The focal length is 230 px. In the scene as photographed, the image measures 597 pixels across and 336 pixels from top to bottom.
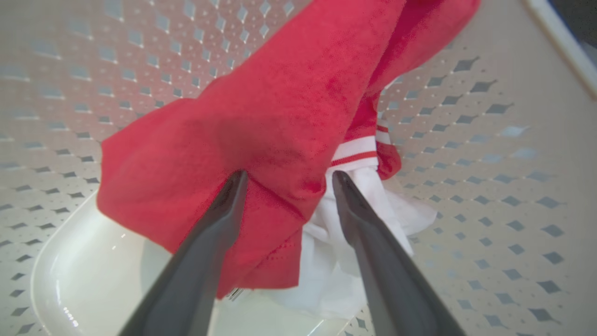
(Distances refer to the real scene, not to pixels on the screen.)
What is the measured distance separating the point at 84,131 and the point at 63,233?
85mm

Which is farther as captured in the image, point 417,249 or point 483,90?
point 417,249

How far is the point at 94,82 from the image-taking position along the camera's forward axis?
93 millimetres

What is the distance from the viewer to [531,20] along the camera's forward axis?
7.6cm

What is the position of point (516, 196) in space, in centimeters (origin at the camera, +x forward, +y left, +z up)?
(11.2, -11.2, -1.9)

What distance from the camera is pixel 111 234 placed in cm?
16.3

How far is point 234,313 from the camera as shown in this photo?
0.524ft

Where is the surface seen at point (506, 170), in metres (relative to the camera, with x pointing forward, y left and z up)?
(0.113, -0.107, -0.005)

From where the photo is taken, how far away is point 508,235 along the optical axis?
0.12 m

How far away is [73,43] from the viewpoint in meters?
0.08

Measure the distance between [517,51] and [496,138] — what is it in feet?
0.14

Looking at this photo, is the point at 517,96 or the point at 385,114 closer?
the point at 517,96

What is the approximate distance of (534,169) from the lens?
0.334 ft

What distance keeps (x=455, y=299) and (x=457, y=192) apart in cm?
6.3

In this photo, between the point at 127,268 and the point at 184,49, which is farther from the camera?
the point at 127,268

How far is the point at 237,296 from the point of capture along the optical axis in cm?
16.1

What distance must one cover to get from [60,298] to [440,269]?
246 millimetres
